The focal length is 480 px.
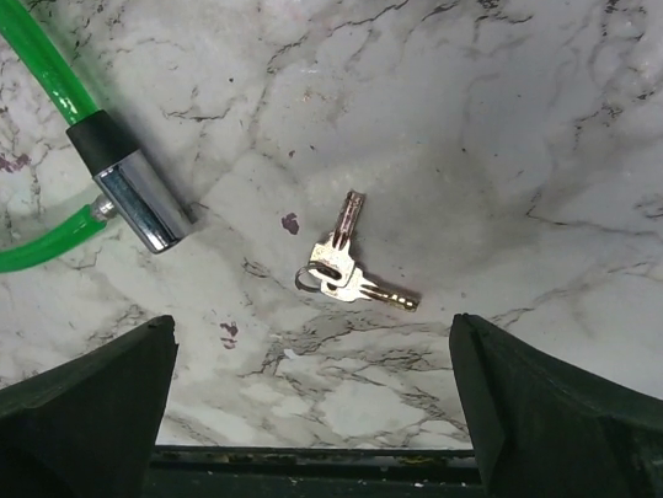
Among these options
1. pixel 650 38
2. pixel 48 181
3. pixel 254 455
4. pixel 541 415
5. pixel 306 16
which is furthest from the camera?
pixel 254 455

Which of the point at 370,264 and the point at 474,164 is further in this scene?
the point at 370,264

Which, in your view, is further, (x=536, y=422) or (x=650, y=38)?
(x=650, y=38)

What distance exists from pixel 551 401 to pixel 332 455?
219 mm

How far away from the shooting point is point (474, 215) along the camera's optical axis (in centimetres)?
16.7

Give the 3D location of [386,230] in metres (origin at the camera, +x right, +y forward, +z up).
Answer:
(0.021, 0.182, 0.007)

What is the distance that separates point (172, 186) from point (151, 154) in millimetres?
15

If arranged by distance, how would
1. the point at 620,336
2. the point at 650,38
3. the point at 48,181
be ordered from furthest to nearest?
the point at 48,181 → the point at 620,336 → the point at 650,38

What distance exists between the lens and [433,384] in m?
0.218

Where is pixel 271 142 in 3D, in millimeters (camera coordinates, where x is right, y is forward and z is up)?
(-22, 179, 39)

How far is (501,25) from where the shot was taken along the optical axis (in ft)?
0.440

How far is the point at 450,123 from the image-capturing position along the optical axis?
0.502ft

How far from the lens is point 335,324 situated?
218mm

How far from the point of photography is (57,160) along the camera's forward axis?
0.222 m

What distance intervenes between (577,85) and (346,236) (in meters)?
0.092

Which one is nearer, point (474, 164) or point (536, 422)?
point (536, 422)

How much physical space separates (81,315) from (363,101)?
8.78 inches

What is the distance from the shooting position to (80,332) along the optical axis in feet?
0.978

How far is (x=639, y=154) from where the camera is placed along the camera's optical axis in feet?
0.455

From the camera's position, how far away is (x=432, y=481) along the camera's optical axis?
10.30 inches

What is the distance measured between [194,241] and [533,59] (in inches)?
6.06

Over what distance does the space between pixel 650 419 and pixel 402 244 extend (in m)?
0.119

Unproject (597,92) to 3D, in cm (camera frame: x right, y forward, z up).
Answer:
(7.4, 13.4, 4.4)
